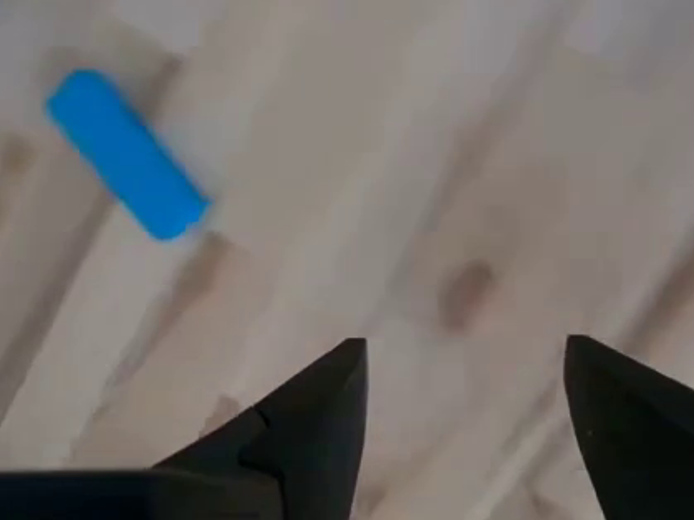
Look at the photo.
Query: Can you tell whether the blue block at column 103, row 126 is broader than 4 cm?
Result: no
